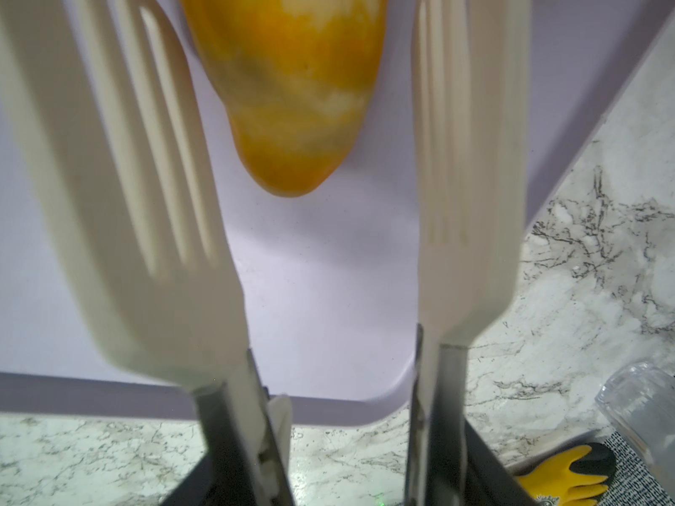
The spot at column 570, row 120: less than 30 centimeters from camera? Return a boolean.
true

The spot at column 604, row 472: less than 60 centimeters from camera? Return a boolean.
true

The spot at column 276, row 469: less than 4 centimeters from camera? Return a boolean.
false

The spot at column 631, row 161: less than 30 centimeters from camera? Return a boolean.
true

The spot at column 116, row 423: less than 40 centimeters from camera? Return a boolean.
true

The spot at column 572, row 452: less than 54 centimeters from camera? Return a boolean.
true

